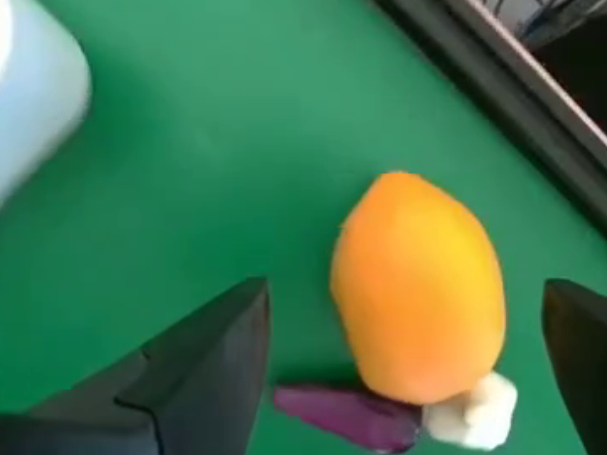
Which has the lower depth value, the surface at x=331, y=128 or the orange fruit located at x=417, y=305?
the orange fruit located at x=417, y=305
what depth is the white bulb located at x=471, y=413 at
Answer in cm.
roughly 17.7 centimeters
Estimate the distance between the camera and the surface at x=113, y=305. Answer in cm.
roughly 20.3 centimeters
Let me know the depth of the surface at x=322, y=258. Answer in cm.
roughly 20.6 centimeters
depth of the surface at x=0, y=56
Answer in cm.
roughly 11.5 centimeters
